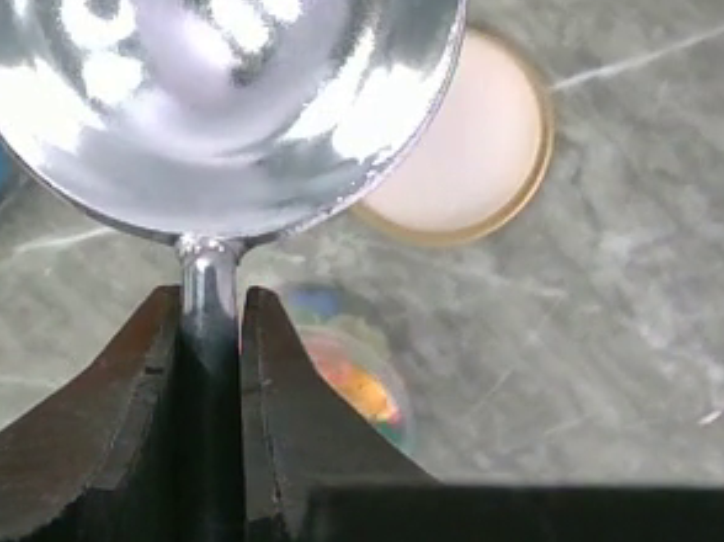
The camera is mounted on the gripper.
Q: Looking at this photo, is pixel [690, 72] farther from the camera than pixel [264, 343]?
A: yep
Q: How much is the distance from pixel [690, 72] to pixel [703, 333]? In cm, please. Round it. Number only.
A: 11
Q: Pixel [338, 259] is how far from pixel [254, 153]? In cm, please. Round it. Number only.
A: 27
Q: Please determine whether pixel [230, 25] is closer to the camera than pixel [338, 259].
A: yep
